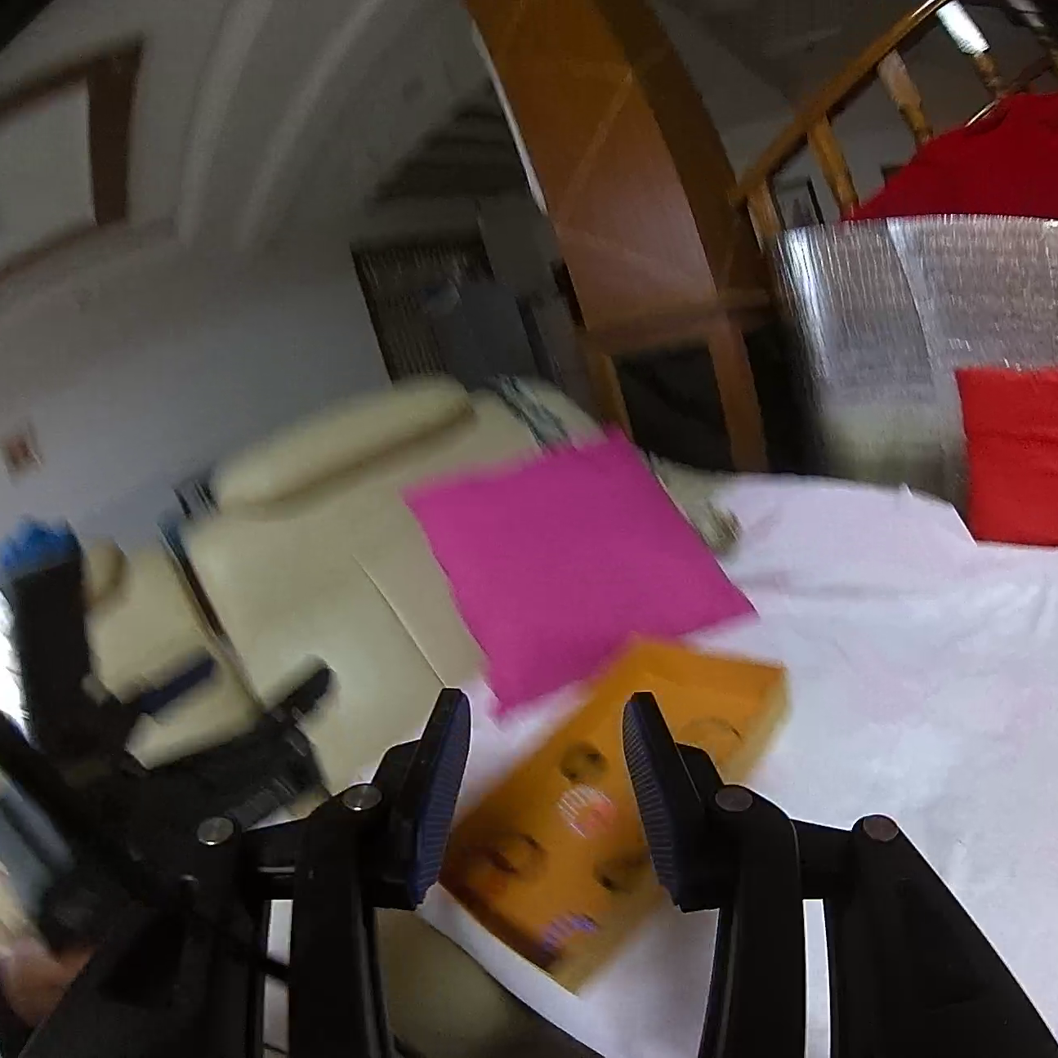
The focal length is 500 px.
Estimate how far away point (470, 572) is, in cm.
67.0
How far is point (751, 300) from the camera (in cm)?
90.4
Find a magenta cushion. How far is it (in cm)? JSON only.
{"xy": [566, 554], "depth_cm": 66.8}
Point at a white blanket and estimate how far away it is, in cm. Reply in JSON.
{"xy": [902, 624], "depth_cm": 52.4}
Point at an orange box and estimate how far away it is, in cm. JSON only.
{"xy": [548, 860], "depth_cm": 40.7}
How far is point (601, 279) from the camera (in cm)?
103.2
